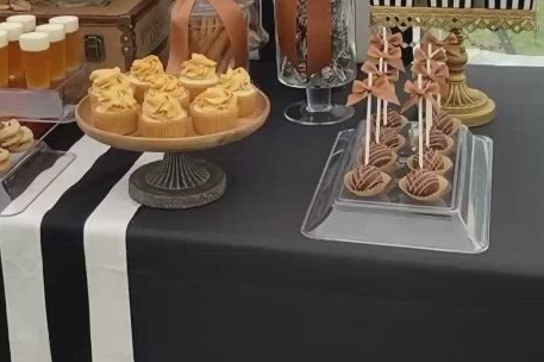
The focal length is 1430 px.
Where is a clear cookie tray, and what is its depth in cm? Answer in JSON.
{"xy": [406, 211], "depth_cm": 198.8}
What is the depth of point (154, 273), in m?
1.99
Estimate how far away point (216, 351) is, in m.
1.99
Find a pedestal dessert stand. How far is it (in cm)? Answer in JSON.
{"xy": [177, 160], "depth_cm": 209.5}
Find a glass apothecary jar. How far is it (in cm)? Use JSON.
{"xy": [336, 27], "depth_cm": 236.5}
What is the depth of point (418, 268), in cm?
189.2
